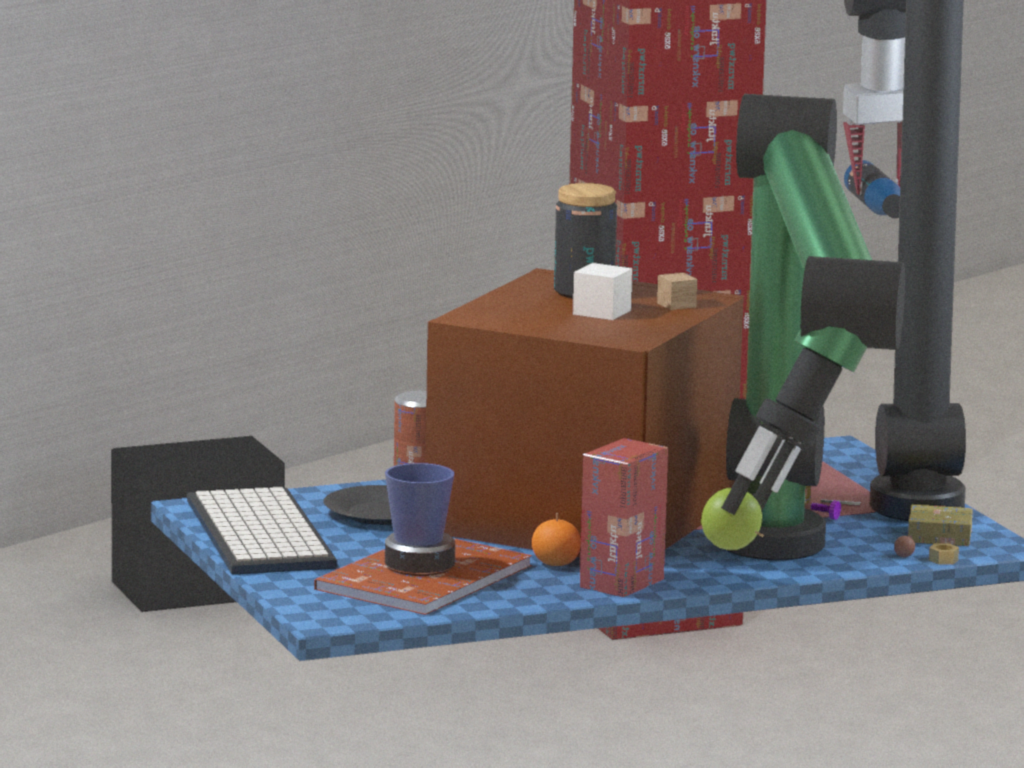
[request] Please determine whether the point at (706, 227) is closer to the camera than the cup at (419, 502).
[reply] no
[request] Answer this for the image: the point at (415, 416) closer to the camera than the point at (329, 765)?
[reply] yes
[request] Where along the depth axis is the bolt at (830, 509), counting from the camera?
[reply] ~17.7 feet
